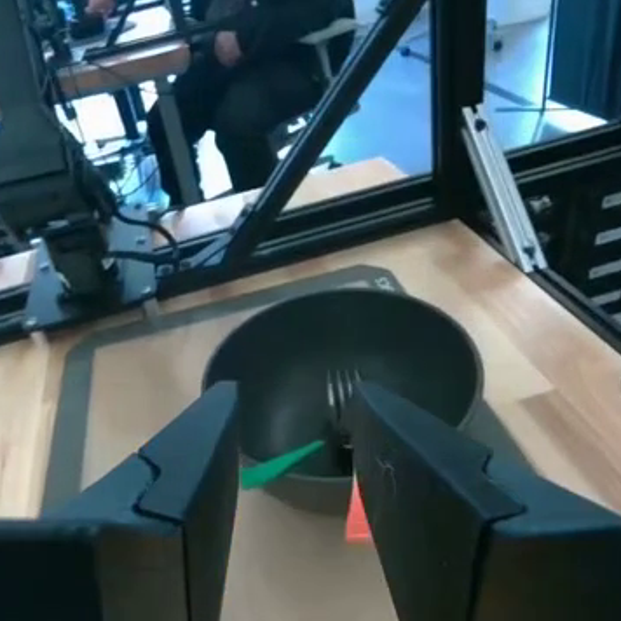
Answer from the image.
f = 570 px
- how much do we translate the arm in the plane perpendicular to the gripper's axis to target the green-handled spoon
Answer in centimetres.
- 1 cm to the left and 10 cm down, then it's aligned.
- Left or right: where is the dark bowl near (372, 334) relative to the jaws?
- Looks like right.
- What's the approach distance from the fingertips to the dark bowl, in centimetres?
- It's 24 cm.
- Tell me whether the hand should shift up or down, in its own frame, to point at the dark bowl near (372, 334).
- In the gripper's frame, the vertical direction toward the dark bowl near (372, 334) is down.
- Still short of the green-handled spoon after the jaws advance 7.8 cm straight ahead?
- Yes.
